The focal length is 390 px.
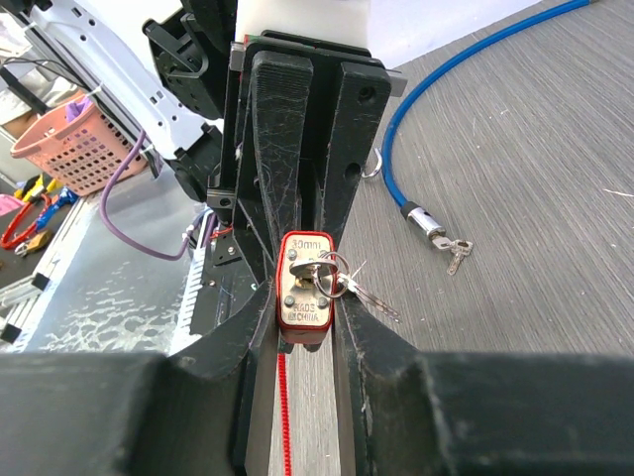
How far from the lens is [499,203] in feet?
1.340

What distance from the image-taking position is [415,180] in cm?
48.6

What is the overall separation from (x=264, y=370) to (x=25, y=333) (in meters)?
0.768

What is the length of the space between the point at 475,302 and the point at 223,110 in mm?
270

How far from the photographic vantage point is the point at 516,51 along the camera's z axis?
1.846ft

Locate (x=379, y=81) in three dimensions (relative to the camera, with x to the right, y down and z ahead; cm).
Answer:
(2.7, -6.5, 15.6)

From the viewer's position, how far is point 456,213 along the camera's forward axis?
42.6 cm

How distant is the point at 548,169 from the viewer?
0.408 meters

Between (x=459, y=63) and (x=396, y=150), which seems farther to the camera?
(x=459, y=63)

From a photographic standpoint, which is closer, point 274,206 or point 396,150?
point 274,206

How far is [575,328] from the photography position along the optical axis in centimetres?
30.3

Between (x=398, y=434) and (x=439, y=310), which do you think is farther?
(x=439, y=310)

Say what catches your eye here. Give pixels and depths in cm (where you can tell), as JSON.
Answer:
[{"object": "silver key", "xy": [317, 266], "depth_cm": 12.1}, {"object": "spare key", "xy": [369, 297]}]

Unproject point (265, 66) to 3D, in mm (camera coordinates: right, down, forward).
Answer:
(-17, -65, 144)

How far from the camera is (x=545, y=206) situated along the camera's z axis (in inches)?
15.01

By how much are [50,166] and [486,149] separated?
3.024 ft

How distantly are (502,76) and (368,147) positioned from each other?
483mm

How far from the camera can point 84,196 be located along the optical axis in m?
0.977
